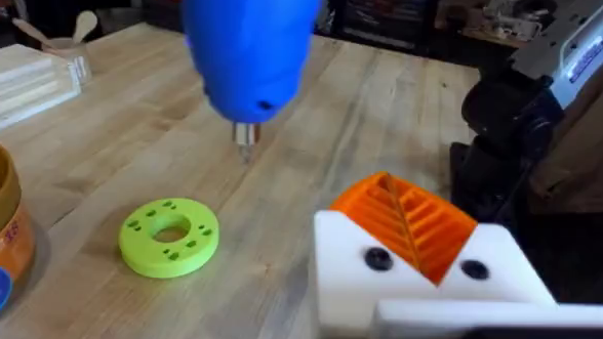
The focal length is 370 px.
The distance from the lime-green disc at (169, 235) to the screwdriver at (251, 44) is 28.5 centimetres.
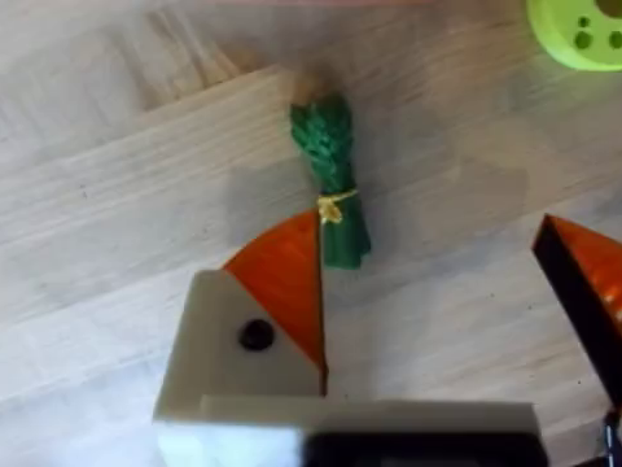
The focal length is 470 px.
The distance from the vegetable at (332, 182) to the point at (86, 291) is 16.3 centimetres.
